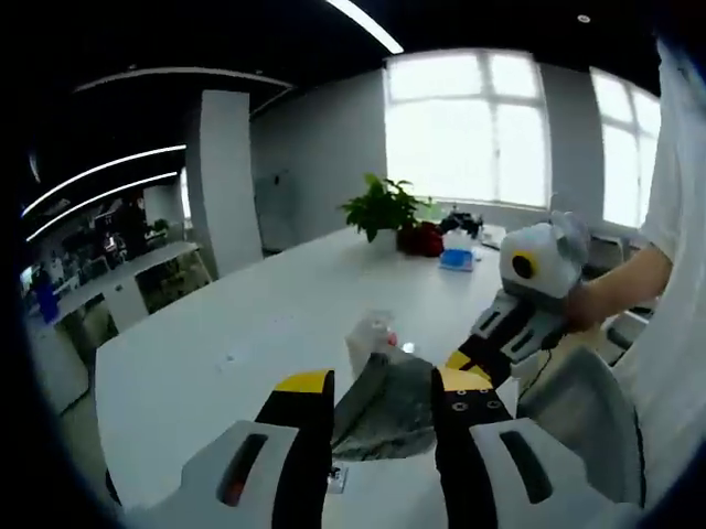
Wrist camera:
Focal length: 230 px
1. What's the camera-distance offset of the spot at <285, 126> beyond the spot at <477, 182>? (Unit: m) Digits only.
0.55
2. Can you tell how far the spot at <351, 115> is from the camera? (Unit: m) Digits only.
2.20
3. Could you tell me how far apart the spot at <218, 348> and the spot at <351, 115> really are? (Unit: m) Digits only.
2.61
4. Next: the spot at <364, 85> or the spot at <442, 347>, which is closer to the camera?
spot at <442, 347>
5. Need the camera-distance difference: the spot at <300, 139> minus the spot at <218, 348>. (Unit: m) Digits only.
2.06
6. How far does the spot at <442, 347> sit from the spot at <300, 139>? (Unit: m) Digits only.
2.99
